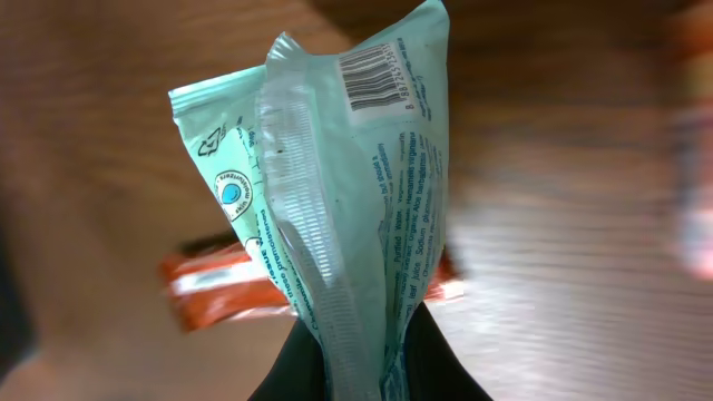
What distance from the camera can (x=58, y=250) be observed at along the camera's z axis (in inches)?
11.95

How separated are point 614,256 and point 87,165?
0.311 meters

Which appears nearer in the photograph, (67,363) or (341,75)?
(341,75)

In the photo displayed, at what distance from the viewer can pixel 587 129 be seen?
0.124 metres

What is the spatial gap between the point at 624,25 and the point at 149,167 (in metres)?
0.243

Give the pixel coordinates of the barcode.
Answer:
[373,76]

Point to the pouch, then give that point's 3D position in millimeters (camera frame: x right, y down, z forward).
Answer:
(345,201), at (-1, 0, 69)

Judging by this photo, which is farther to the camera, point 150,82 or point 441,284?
point 150,82

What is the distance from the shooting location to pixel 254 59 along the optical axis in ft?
0.563

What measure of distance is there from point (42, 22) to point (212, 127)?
234mm

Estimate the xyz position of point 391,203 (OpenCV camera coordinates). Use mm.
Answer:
(8, 1, 71)

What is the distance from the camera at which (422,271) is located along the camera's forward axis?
0.071 m

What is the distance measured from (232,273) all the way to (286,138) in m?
0.149

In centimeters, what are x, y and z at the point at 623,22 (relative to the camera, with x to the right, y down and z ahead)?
(8.5, -5.5, 11.2)

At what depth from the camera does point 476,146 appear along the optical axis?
14.1cm

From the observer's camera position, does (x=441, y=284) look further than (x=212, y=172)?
Yes

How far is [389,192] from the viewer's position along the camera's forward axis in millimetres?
72

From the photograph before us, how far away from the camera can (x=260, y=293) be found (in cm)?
19.7

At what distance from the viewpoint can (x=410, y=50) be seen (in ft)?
0.272
